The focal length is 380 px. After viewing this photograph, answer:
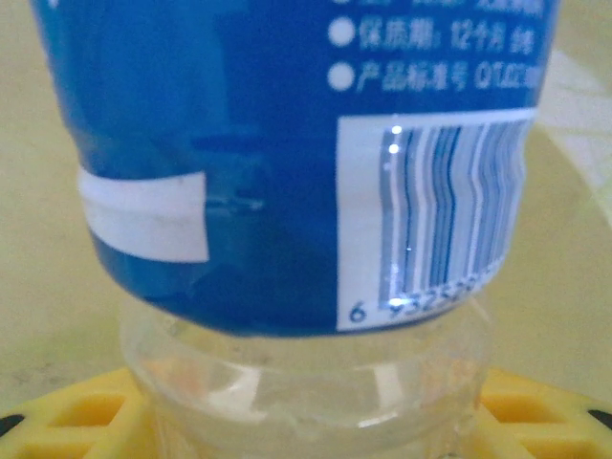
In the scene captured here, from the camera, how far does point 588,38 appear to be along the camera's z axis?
9.8cm

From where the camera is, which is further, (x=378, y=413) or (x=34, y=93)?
(x=34, y=93)

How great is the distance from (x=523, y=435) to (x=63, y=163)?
0.178m

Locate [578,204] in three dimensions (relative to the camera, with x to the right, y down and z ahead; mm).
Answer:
(97, -9, 130)

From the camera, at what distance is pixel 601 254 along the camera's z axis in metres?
0.130

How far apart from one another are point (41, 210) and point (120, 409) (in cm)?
12.9

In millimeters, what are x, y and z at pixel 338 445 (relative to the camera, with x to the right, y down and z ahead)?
(4, 25, 43)

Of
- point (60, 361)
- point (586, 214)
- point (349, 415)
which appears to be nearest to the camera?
point (349, 415)

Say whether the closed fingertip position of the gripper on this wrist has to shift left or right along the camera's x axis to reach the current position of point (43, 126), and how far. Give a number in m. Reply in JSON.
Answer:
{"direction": "left", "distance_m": 0.099}

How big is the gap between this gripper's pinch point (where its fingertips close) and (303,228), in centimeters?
4.8

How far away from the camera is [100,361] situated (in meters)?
0.204

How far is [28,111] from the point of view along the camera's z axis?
0.440ft

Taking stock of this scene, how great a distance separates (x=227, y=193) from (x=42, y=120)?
12.1 centimetres

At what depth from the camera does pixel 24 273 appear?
0.161 meters

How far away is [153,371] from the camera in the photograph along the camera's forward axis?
79 millimetres

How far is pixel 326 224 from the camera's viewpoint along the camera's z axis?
2.43 inches

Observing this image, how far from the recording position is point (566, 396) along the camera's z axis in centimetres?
6.6

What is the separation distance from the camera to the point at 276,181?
0.060 metres

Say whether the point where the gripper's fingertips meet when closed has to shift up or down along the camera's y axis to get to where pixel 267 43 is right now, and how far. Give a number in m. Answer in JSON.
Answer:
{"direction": "up", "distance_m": 0.063}

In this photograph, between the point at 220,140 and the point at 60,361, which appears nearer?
the point at 220,140

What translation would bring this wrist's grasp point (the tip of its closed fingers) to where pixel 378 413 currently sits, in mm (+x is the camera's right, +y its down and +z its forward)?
(9, -12, -45)

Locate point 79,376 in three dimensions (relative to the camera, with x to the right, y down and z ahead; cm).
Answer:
(-11.3, 7.4, 19.0)

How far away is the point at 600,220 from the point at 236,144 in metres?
0.129

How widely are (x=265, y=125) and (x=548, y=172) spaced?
0.394ft

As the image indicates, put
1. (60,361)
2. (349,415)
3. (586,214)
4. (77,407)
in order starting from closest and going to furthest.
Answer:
(349,415) < (77,407) < (586,214) < (60,361)

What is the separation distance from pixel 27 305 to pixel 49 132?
7.8 cm
